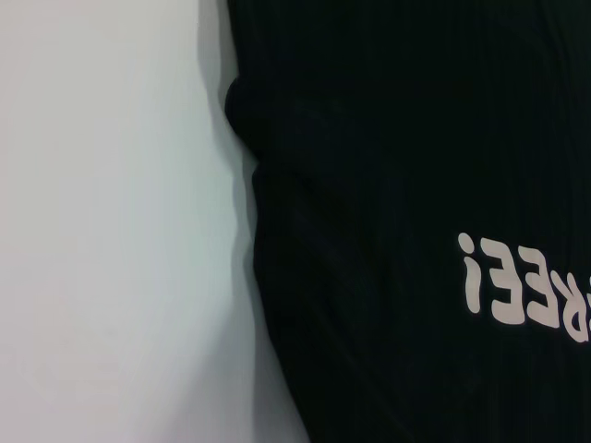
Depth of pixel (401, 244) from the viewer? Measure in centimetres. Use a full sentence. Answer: Pixel (401, 244) appears at a camera distance of 29.8 cm.
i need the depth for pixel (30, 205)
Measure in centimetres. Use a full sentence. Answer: Measured from the camera, pixel (30, 205) is 19.6 cm away.
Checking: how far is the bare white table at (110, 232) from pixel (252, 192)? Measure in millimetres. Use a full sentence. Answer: The actual distance between the bare white table at (110, 232) and pixel (252, 192) is close to 72 mm.
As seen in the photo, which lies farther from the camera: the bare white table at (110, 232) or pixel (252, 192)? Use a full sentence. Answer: Between the bare white table at (110, 232) and pixel (252, 192), the more distant from the lens is pixel (252, 192).
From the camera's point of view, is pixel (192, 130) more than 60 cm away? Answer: no
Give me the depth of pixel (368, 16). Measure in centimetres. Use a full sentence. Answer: The distance between the lens and pixel (368, 16) is 36.1 cm.
